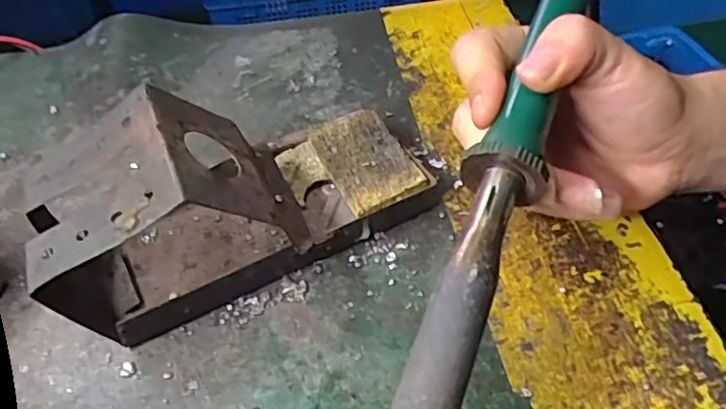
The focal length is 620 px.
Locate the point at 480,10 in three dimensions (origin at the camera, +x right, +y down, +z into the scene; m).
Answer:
(0.085, -0.140, 0.449)

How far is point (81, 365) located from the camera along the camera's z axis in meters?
0.27

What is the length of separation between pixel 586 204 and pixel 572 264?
1.86 inches

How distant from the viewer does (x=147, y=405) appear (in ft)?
0.82

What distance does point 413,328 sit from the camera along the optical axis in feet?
0.88

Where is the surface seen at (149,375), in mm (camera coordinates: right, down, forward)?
(-89, 72, 260)

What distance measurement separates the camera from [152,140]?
0.785ft

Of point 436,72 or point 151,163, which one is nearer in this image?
point 151,163

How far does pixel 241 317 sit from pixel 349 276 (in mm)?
52

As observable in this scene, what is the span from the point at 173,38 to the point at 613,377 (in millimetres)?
347

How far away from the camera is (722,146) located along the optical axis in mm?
289

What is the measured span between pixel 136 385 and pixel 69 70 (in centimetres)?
24.9

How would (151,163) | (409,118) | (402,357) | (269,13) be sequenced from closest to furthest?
(151,163) → (402,357) → (409,118) → (269,13)

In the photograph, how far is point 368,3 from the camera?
1.51 m

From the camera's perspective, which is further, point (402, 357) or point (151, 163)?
point (402, 357)

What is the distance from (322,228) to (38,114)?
0.709 ft

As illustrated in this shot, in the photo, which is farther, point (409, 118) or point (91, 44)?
point (91, 44)

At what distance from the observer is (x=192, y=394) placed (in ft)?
0.83

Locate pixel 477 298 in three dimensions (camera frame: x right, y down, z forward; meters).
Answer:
(0.038, 0.031, 0.205)

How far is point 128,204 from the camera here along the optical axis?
230 mm

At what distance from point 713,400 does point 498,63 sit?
156mm

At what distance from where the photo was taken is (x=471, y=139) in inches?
11.24

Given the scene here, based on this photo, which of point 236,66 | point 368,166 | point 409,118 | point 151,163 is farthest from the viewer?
point 236,66
